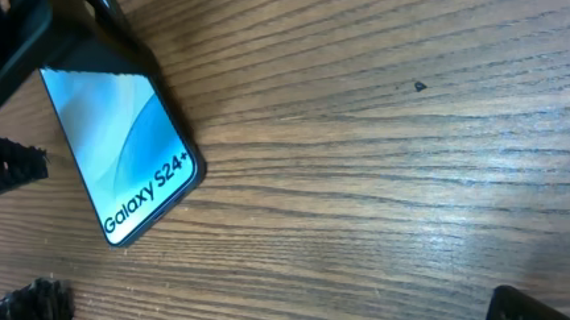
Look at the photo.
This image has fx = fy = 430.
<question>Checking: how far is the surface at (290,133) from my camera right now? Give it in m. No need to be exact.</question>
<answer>around 0.21 m</answer>
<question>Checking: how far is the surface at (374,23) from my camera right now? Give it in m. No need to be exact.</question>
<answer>around 0.19 m</answer>
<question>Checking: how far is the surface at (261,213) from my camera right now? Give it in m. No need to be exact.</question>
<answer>around 0.21 m</answer>
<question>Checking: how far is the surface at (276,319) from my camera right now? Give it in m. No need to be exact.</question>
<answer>around 0.20 m</answer>
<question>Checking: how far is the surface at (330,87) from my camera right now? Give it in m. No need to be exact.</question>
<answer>around 0.20 m</answer>
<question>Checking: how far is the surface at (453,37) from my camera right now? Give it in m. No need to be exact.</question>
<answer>around 0.18 m</answer>
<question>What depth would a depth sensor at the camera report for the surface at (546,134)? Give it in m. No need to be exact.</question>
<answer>around 0.16 m</answer>
